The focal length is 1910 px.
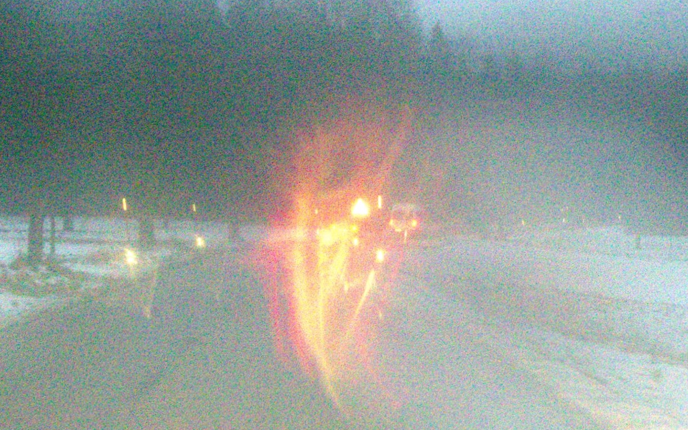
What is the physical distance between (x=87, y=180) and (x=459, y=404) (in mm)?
36487

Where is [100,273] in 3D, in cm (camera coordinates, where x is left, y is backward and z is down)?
(669, -5231, 159)

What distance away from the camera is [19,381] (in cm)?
1853

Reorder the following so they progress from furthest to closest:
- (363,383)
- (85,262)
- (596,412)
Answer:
(85,262)
(363,383)
(596,412)

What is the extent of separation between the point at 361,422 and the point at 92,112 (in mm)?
29190

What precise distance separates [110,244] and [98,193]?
1.76 metres

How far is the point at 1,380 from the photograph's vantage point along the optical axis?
60.1ft

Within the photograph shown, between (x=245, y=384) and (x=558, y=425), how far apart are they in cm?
406

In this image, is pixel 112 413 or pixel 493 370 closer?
pixel 112 413

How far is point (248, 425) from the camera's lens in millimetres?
14292

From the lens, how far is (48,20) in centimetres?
5188

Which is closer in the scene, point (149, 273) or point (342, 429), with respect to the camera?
point (342, 429)

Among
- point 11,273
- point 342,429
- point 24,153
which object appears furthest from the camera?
point 11,273

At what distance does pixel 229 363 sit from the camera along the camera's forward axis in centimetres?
2041

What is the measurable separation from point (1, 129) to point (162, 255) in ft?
39.0

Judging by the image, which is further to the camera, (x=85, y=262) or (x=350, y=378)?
(x=85, y=262)

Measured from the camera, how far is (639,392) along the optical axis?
18140 millimetres

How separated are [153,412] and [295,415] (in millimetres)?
1156

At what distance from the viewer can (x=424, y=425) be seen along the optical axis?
14.5 metres

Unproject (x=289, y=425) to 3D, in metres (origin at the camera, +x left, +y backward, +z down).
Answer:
(0.41, -14.30, 1.57)

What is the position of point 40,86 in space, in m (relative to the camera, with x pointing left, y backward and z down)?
(6.63, -41.81, -2.79)

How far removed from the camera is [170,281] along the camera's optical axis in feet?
172

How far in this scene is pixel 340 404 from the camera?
15990mm
